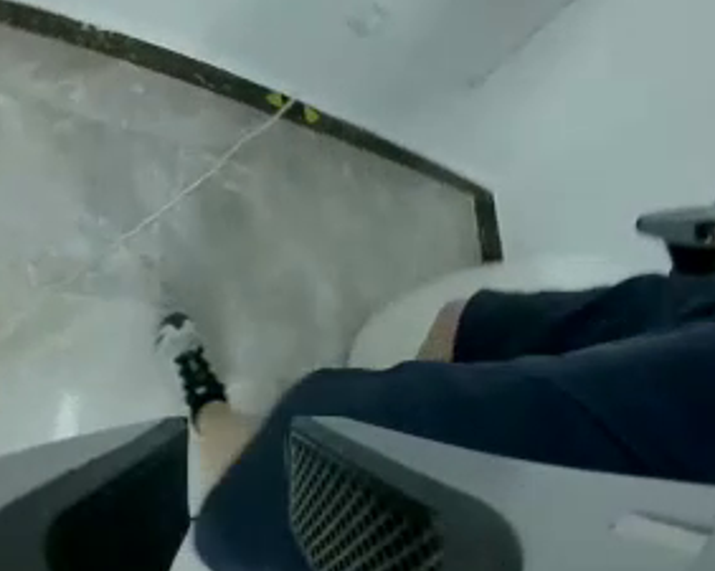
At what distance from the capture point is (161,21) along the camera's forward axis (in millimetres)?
699

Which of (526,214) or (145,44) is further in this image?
(526,214)

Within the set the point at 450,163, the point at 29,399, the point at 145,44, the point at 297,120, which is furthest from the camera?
the point at 450,163

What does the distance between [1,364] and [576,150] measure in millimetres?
1802

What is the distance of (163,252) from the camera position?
2.617 ft

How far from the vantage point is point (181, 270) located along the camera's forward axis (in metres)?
0.820

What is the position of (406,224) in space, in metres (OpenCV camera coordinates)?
(0.179, -0.213, 1.377)

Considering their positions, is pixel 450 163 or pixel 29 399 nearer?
pixel 29 399

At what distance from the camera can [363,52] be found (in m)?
0.879

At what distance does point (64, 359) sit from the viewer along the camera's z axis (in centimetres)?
62.1

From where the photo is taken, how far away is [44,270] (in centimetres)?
61.5

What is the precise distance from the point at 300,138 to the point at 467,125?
53.7cm

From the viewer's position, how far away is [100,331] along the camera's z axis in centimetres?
67.7

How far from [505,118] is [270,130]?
741 mm

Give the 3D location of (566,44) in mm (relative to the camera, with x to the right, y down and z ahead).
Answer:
(575, -588, 869)

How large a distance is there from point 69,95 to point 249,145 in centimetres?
51.8

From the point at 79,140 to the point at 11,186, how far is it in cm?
20.2

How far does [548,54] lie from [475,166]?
52.8 centimetres

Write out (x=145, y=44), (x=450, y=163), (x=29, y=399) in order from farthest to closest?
1. (x=450, y=163)
2. (x=145, y=44)
3. (x=29, y=399)

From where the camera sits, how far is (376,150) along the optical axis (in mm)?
1282

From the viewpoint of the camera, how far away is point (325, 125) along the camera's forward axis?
3.718 ft

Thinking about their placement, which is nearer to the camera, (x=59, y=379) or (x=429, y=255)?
(x=59, y=379)

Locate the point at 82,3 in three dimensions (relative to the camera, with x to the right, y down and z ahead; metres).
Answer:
(-0.614, -0.671, 0.594)
